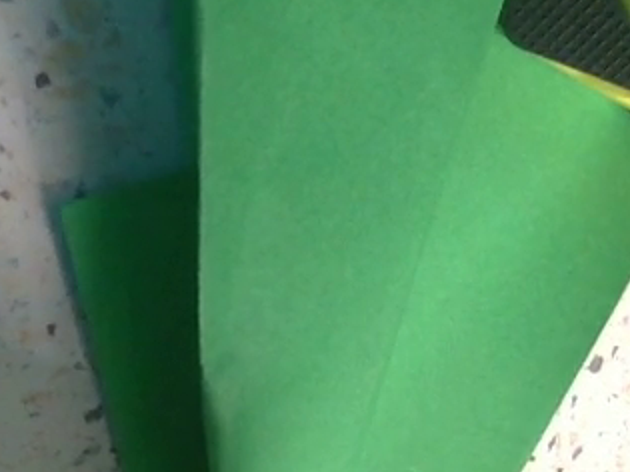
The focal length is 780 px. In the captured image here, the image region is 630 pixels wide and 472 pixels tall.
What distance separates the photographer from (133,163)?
0.082 metres

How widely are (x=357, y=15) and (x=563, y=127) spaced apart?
0.144ft

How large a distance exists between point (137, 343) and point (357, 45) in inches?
1.62

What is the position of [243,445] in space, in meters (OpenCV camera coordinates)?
(-0.008, 0.025, 0.090)

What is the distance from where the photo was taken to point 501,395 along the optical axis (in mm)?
122

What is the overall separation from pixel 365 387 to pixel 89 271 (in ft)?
0.134

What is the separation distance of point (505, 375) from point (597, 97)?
0.142 ft

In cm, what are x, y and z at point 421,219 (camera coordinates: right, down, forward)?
(1.3, -0.2, 10.3)

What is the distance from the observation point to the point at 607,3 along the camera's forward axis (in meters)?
0.105

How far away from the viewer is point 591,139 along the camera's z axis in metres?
0.124

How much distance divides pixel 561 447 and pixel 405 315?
52 millimetres

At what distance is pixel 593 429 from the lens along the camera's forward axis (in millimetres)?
143

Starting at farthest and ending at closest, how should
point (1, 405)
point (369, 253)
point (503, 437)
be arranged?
point (503, 437)
point (369, 253)
point (1, 405)

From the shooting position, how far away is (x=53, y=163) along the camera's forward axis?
0.076 metres

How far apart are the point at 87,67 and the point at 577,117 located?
0.075 metres

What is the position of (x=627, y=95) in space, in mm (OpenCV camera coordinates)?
(40, -18, 109)

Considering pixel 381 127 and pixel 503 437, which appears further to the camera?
pixel 503 437

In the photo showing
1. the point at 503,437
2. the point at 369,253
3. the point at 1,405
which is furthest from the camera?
the point at 503,437

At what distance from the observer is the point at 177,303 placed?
0.086 metres

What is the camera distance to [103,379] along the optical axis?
0.269 ft

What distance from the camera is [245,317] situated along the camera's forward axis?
8.8cm

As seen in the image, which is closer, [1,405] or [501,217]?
[1,405]

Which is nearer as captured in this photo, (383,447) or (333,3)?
(333,3)
